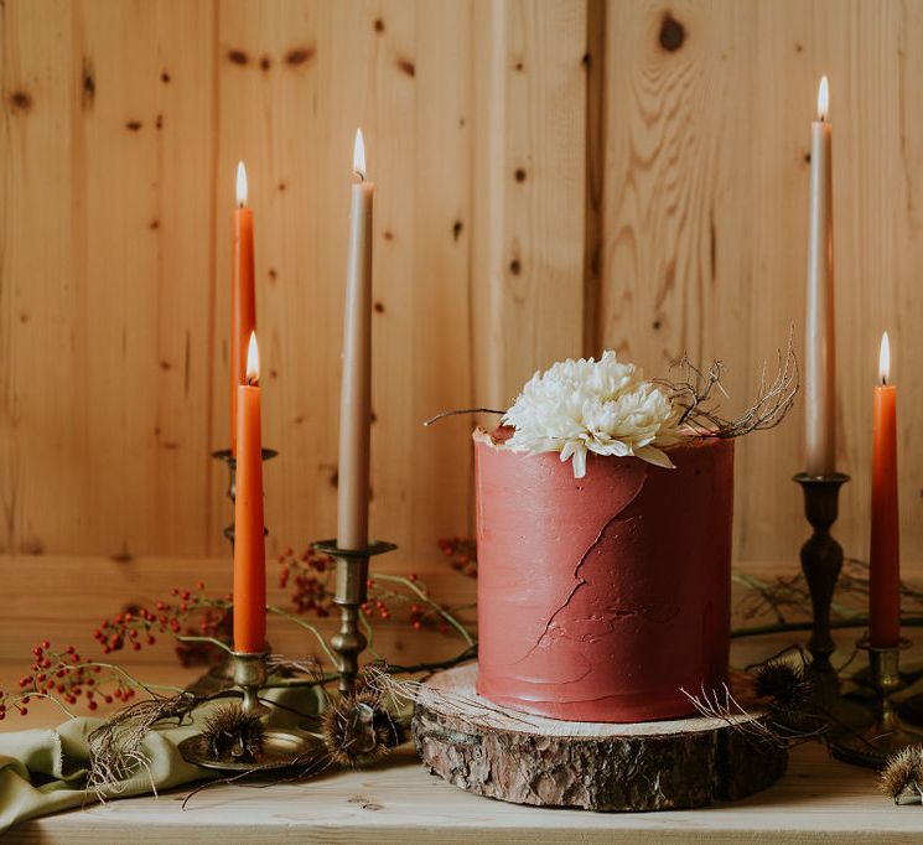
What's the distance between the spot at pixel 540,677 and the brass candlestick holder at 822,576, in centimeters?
around 23.5 centimeters
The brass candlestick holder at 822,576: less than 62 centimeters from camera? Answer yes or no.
no
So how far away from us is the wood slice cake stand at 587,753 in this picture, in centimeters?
around 102.3 centimeters
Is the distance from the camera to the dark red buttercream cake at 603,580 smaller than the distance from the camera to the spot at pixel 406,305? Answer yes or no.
yes
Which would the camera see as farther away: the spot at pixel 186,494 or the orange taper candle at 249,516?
the spot at pixel 186,494
